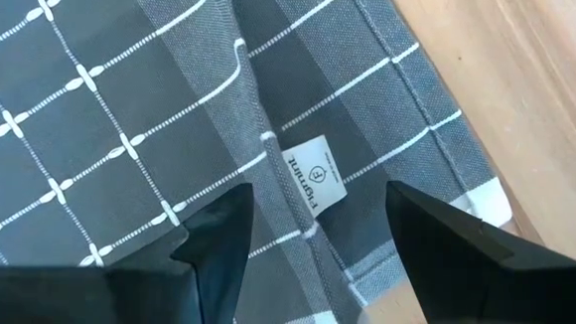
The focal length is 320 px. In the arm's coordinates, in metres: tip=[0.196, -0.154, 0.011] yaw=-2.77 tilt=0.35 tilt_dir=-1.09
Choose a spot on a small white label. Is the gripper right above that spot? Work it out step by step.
Small white label: pixel (313, 174)
Going straight down, the gripper lands at: (319, 193)
Error right in the picture ≈ -0.002 m
Error up in the picture ≈ 0.007 m
Picture right, in the arm's axes = (cos(yaw), sin(yaw)) = (cos(-2.77), sin(-2.77)) = (-0.932, -0.363)
Picture up, in the arm's axes = (-sin(yaw), cos(yaw)) = (0.363, -0.932)
Move = error right × picture right + error up × picture up = -0.002 × (-0.932, -0.363) + 0.007 × (0.363, -0.932) = (0.004, -0.006) m
Target = tip + move = (0.196, -0.154) + (0.004, -0.006) = (0.200, -0.160) m
Distance to move = √(0.004² + (-0.006)²) = 0.007 m
Lined up (within 0.02 m)? 0.007 < 0.02, so yes
